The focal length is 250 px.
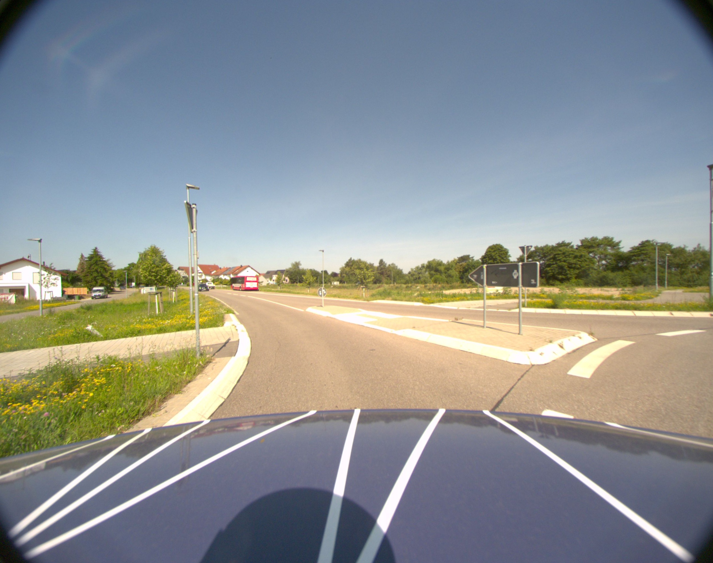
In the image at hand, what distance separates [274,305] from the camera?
64.9 feet

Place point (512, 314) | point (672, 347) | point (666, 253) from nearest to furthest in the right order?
point (672, 347)
point (512, 314)
point (666, 253)

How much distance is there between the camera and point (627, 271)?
200ft

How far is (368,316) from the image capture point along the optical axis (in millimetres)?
12677

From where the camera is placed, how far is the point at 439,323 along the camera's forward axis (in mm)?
10615

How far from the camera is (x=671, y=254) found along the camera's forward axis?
54.4m

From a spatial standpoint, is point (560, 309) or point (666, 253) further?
point (666, 253)

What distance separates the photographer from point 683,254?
163 ft

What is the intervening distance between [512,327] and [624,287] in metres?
63.0

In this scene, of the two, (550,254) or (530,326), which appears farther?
(550,254)

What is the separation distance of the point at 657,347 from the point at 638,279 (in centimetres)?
6417

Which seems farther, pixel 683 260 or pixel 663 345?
pixel 683 260

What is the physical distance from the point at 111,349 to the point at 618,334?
1540cm

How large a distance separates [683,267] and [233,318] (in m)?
80.0

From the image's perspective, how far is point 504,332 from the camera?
8.43 meters

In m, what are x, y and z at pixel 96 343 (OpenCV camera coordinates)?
(-8.09, 1.84, 7.75)

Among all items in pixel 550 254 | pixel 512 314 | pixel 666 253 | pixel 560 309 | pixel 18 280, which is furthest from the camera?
pixel 550 254

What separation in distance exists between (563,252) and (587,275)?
25.8 feet

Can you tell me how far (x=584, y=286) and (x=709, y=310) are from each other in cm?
5811

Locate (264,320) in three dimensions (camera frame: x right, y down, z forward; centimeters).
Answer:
(-467, 179, 1253)

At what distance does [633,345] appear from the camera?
646cm

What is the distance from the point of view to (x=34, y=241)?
1606 centimetres

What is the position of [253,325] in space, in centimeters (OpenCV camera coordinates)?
(-447, 179, 1076)
